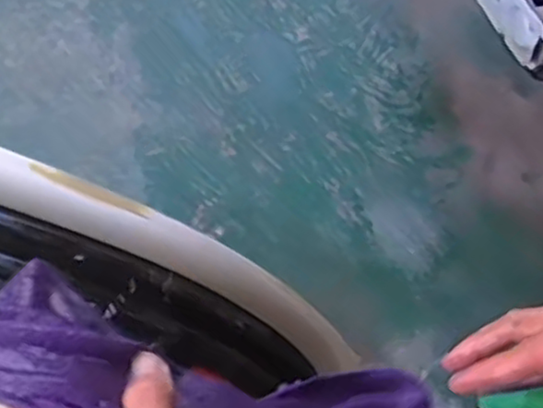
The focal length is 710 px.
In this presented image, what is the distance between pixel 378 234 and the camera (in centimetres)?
158.3

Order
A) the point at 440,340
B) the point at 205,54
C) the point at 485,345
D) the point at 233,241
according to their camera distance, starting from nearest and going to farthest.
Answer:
the point at 485,345, the point at 440,340, the point at 233,241, the point at 205,54

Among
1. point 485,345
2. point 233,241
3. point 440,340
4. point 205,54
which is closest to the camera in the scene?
point 485,345

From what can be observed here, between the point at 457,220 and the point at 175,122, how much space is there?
71.1 cm

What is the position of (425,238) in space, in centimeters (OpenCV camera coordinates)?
(34.4, 7.8, 158.1)

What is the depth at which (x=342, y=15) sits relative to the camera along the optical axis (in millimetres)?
1875

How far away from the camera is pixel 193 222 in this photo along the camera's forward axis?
1605mm

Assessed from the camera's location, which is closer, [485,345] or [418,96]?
[485,345]

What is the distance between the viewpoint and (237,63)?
182.5 cm

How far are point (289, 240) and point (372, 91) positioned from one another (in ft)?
1.487

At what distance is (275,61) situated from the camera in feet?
5.994

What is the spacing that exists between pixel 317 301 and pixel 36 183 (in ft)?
3.120

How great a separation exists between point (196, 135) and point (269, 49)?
306 mm

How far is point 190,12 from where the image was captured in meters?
1.894

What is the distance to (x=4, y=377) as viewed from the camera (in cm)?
32.9

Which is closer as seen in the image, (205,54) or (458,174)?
(458,174)

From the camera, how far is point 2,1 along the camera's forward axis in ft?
6.476

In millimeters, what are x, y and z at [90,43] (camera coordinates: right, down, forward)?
(-469, -413, 1868)

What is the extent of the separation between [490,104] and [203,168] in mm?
682

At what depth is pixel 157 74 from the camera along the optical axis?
1818 millimetres

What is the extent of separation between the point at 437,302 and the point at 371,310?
5.68 inches

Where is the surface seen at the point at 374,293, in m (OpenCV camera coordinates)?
(0.218, 0.188, 1.484)

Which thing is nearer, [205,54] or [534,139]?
[534,139]
